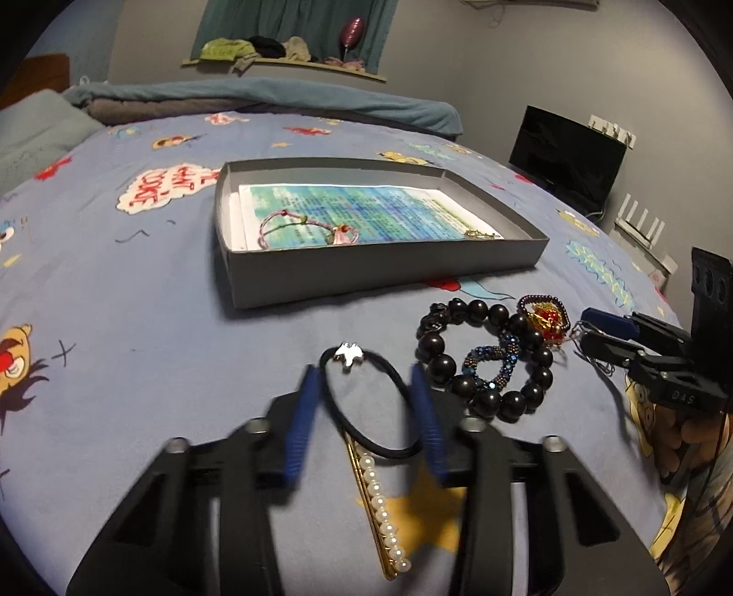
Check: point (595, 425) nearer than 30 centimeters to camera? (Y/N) Y.
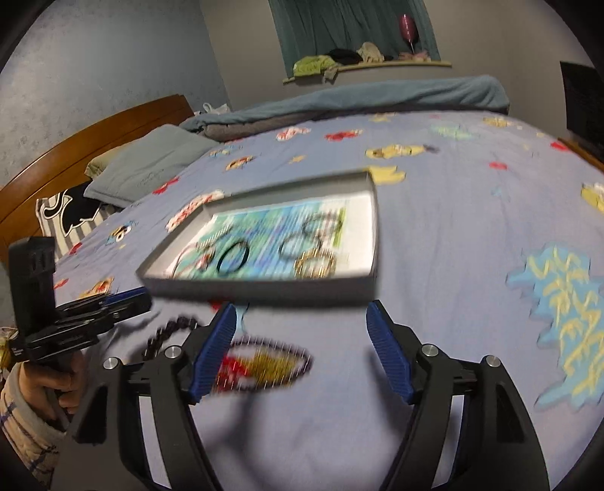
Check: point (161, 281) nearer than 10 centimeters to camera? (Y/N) N.
